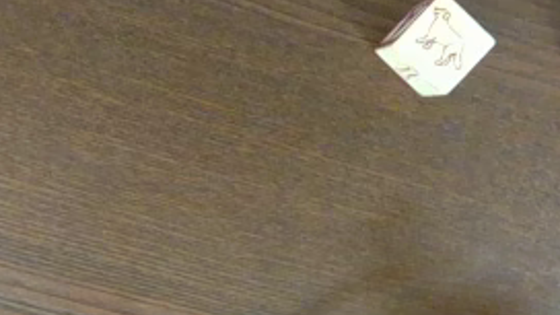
Please tell me the depth of the spot at x=278, y=215 as seen from the camera. In cm, please. No need to be exact.
Estimated at 31 cm.
Given 60 cm, is the spot at x=19, y=31 nearer the camera than that?
yes
Give me the range from the camera to the spot at x=87, y=233. In cm, please. No need to be exact.
30 cm, roughly.
How far is the spot at x=558, y=134 from me, looking through this camera, in cm? No need to be exact.
Its depth is about 33 cm.
How far does the spot at x=19, y=31 sit from the spot at x=558, y=134, in cm? No need to be exact.
I get 25 cm.
